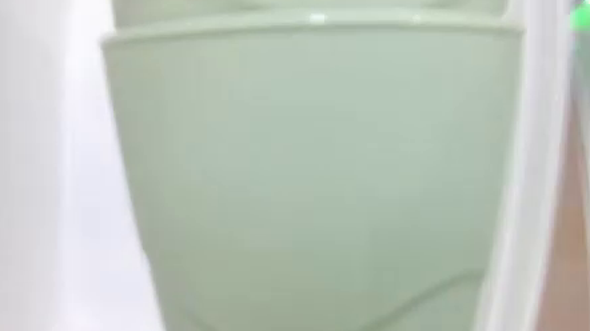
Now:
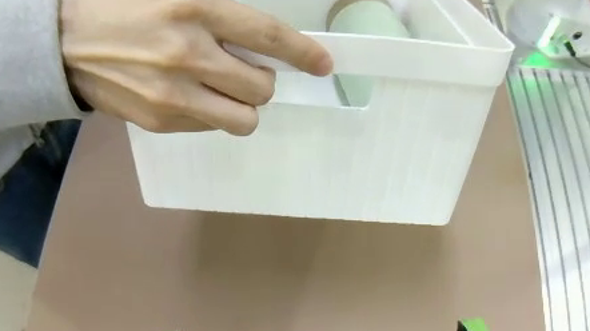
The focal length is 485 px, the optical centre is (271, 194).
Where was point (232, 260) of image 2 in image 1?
out of view
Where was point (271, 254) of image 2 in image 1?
out of view
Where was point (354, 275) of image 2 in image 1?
out of view
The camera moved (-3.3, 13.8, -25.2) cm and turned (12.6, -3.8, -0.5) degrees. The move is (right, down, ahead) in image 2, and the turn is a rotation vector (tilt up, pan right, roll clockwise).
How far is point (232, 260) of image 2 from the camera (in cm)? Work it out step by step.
Same point in image 1: out of view, so can't triangulate
Depth by eye ≈ 53.8 cm
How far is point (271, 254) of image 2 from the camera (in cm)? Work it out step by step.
Same point in image 1: out of view, so can't triangulate
Depth by eye ≈ 53.6 cm
